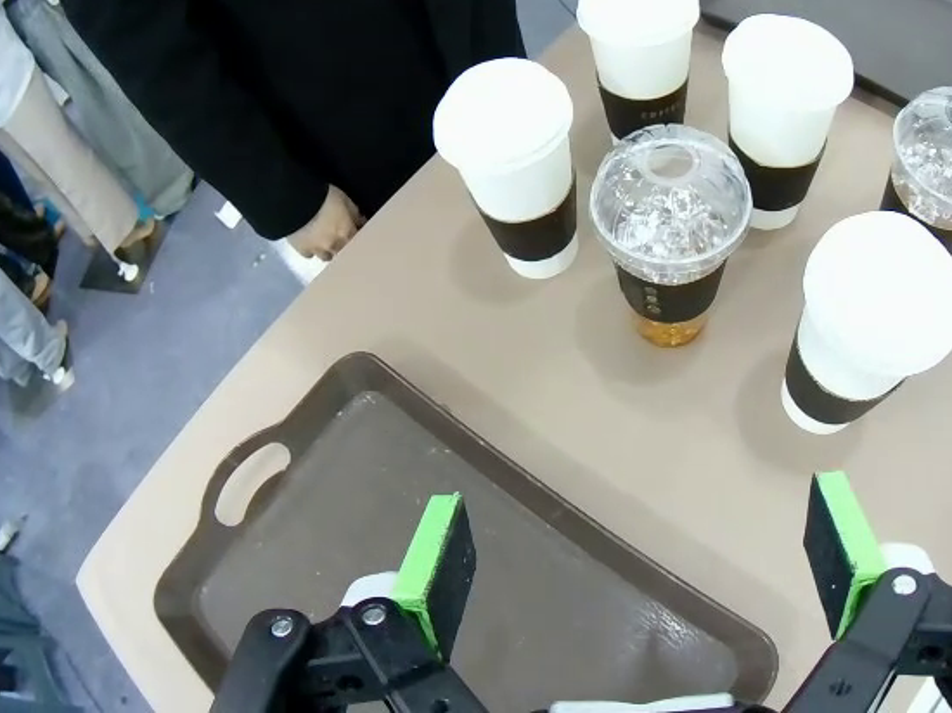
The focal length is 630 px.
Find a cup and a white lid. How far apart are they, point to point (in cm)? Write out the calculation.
Cup: pixel (790, 71), depth ≈ 35.7 cm
White lid: pixel (504, 115), depth ≈ 37.5 cm
Difference in the image plane ≈ 18.2 cm
Depth difference = 37.5 - 35.7 = 1.8 cm
Total distance = √(difference in the image plane² + depth difference²) = √(18.2² + 1.8²) = 18.3 cm
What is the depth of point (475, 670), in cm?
37.3
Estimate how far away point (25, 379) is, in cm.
169.0
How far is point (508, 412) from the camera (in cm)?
46.1
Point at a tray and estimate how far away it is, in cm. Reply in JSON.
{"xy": [573, 616], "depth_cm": 38.2}
